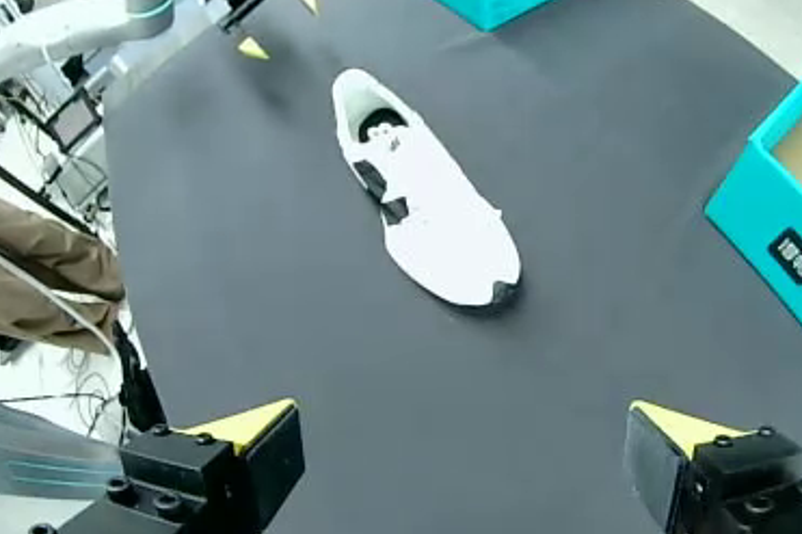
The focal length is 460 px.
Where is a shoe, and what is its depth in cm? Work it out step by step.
Position in the image: (448, 241)
Opposite edges: (383, 221), (455, 161)
Size in the image = sqrt((455 - 383)**2 + (221 - 161)**2) = 94 px
True size ~ 9.4 cm
Distance from the camera = focal length * true size / size in the image = 460 * 9.4 / 94 = 46.0 cm
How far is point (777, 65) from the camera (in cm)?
54.2
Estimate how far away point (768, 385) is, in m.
0.380
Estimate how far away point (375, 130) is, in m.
0.481
